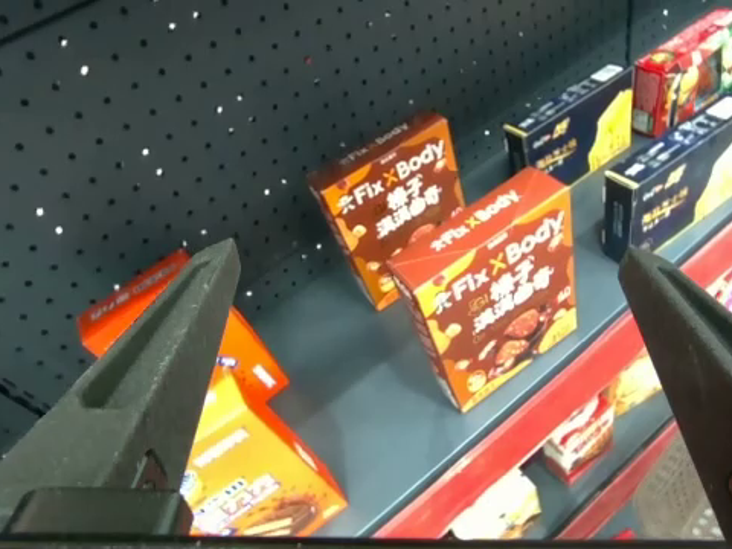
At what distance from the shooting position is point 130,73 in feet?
1.41

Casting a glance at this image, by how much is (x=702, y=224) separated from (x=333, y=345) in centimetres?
42.0

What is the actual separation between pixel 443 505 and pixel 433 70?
0.47 m

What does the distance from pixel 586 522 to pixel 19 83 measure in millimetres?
912

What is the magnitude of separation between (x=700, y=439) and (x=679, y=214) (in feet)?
1.58

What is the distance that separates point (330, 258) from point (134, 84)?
0.28 m

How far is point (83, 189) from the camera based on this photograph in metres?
0.45

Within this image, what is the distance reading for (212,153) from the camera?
49.7cm

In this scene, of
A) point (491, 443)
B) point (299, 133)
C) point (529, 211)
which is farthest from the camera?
point (299, 133)

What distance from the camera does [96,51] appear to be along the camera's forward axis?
0.41 meters

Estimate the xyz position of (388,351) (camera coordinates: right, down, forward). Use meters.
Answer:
(0.024, 0.082, 0.525)

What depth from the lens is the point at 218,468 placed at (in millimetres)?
340

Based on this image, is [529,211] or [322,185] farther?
[322,185]

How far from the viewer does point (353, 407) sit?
493 mm

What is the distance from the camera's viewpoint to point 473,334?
15.41 inches

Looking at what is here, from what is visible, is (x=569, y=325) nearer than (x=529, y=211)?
No

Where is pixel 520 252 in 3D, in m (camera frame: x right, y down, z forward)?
(0.115, -0.016, 0.362)

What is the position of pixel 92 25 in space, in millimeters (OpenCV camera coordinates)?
(-215, -197, 403)

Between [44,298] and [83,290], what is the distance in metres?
0.03

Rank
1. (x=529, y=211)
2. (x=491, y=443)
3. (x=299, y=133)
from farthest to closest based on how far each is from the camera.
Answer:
(x=299, y=133) > (x=491, y=443) > (x=529, y=211)

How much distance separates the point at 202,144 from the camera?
48.8 cm

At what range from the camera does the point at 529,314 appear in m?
0.42

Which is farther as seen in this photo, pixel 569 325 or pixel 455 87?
pixel 455 87
